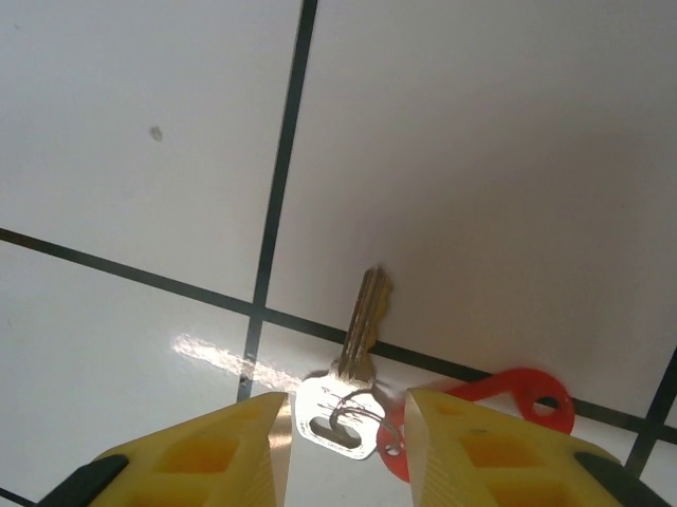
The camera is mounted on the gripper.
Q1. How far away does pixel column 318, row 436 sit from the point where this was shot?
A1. Approximately 12 cm

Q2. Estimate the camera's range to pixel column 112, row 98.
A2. Approximately 11 cm

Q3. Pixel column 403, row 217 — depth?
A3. Approximately 10 cm

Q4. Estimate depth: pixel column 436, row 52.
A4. Approximately 9 cm

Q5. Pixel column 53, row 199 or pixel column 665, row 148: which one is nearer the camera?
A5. Pixel column 665, row 148

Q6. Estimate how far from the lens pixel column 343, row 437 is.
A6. Approximately 12 cm

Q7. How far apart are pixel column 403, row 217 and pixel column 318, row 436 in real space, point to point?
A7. Approximately 7 cm

